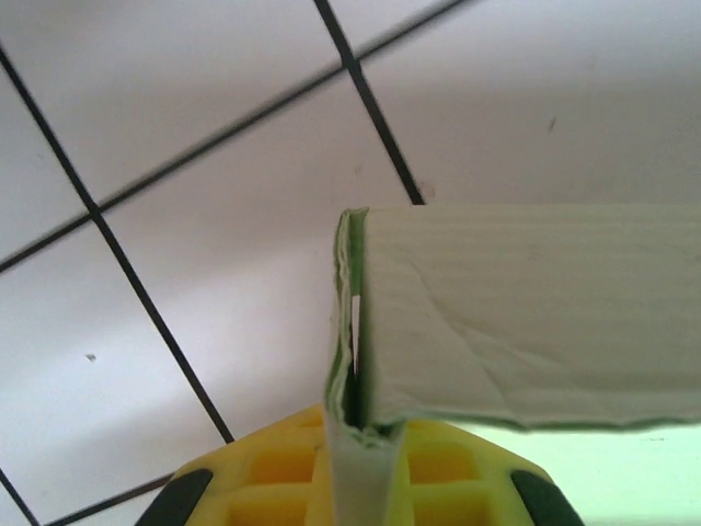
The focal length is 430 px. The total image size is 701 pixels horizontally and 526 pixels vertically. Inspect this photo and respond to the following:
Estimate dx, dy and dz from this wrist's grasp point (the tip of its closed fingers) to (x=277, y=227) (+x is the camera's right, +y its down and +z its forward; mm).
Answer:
(-25, -47, 48)

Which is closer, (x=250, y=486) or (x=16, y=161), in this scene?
(x=250, y=486)

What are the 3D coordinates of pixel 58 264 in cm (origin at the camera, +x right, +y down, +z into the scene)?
(-10.4, 0.0, 15.5)

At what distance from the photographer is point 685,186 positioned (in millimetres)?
125

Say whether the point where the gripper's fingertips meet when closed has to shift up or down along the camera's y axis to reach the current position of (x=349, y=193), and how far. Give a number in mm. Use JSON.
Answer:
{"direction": "up", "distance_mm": 57}

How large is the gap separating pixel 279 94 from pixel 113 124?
0.187 ft

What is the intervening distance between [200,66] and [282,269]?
0.068m

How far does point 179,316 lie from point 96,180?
0.177 feet

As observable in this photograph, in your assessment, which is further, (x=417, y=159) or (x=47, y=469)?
(x=47, y=469)

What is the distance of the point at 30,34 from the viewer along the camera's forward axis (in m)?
0.138

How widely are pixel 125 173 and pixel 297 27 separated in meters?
0.074

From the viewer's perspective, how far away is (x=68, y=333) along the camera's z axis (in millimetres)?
160

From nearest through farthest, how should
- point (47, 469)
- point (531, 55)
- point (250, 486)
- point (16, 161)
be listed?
point (250, 486) → point (531, 55) → point (16, 161) → point (47, 469)

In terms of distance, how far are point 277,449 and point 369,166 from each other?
0.295ft

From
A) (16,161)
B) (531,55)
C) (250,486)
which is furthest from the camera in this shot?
(16,161)

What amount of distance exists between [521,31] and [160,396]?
17.1 cm

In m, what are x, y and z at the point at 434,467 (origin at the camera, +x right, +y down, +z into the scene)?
(0.014, 0.034, 0.072)

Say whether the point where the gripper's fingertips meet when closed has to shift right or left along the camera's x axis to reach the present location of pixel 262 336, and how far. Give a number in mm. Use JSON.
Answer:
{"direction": "left", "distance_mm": 31}

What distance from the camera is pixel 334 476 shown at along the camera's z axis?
0.063 metres

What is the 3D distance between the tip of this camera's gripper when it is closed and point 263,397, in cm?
7.2

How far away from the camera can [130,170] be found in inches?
5.67

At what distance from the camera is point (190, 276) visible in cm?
15.0

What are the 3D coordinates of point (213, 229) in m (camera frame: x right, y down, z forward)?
(-0.045, -0.012, 0.145)

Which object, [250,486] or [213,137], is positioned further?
[213,137]

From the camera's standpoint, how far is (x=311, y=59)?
0.130m

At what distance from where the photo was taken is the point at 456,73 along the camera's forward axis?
0.414ft

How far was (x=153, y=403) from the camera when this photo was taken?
162 millimetres
